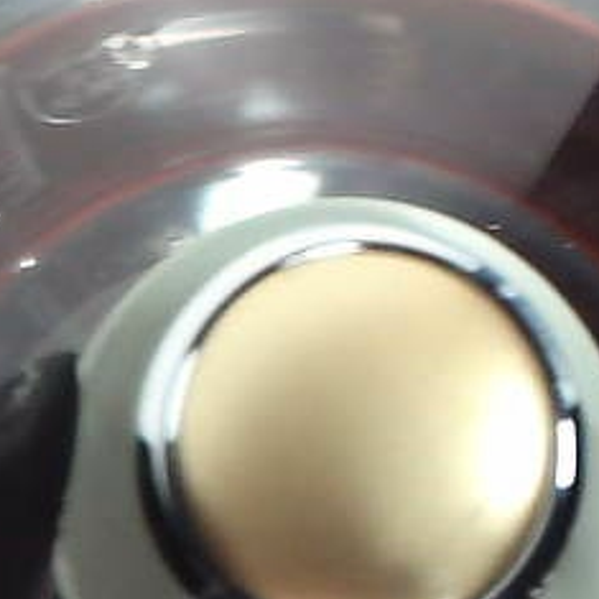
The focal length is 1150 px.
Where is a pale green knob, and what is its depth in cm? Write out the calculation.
Pixel: (363, 460)
Edge pixels: (218, 316), (508, 565)
Size in the image = sqrt((508 - 218)^2 + (565 - 316)^2) = 382 px
True size ≈ 3.8 cm
Distance = focal length * true size / size in the image = 1150 * 3.8 / 382 = 11.4 cm
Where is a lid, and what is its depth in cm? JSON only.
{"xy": [317, 26], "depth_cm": 22.1}
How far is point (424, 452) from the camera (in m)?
0.12
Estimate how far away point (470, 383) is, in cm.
11.9
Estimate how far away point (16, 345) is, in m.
0.23
